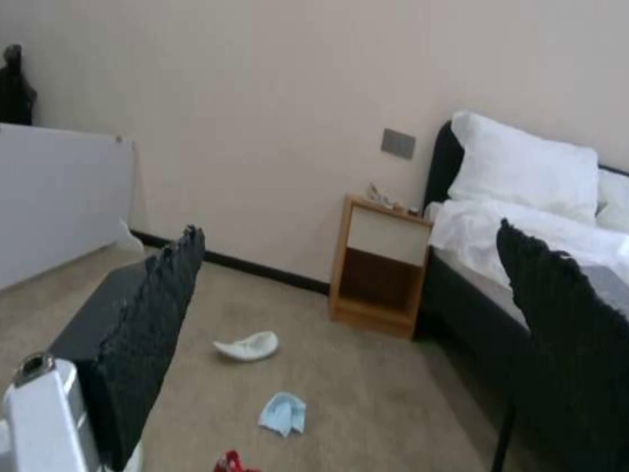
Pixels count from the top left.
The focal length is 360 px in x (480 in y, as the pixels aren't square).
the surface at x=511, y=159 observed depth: 169 cm
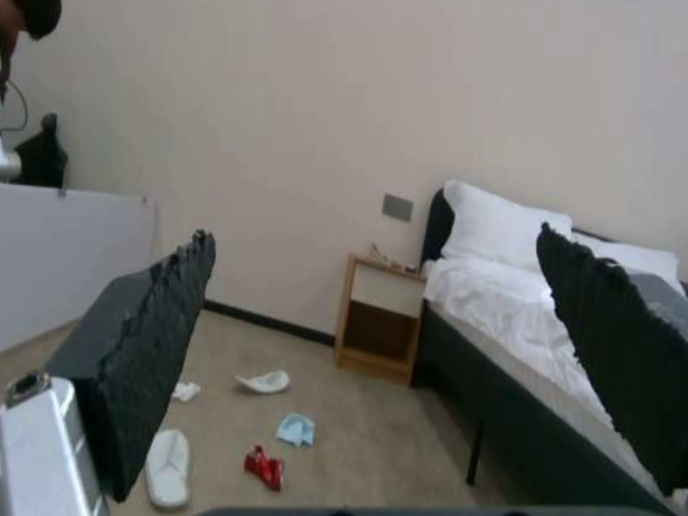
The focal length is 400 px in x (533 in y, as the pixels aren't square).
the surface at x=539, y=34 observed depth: 227 cm
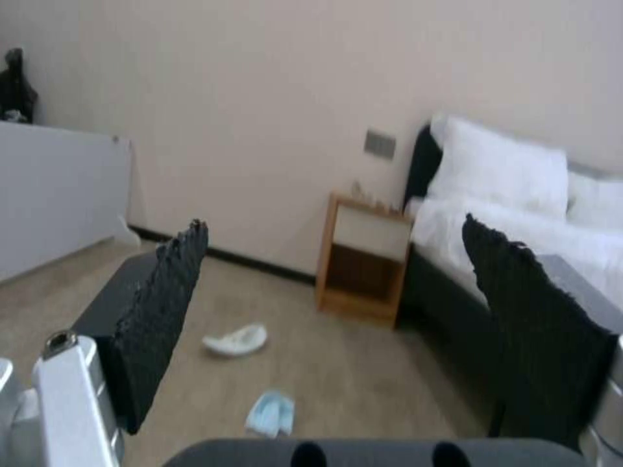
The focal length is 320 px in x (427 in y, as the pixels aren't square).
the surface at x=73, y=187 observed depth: 132 cm
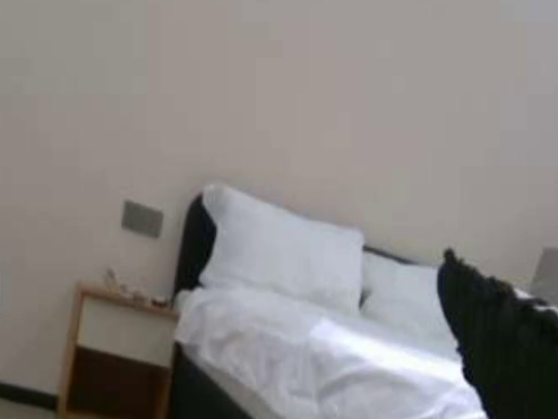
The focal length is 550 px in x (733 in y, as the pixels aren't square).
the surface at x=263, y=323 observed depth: 153 cm
